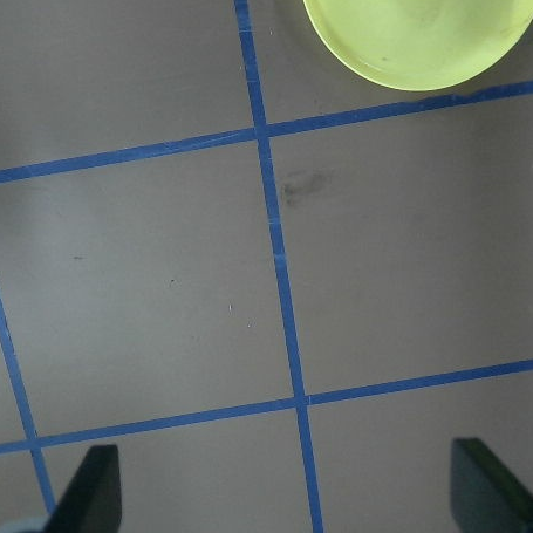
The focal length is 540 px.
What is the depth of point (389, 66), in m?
0.42
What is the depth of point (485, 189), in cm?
44.5
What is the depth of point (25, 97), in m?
0.42
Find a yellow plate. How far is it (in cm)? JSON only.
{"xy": [408, 35], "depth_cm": 41.4}
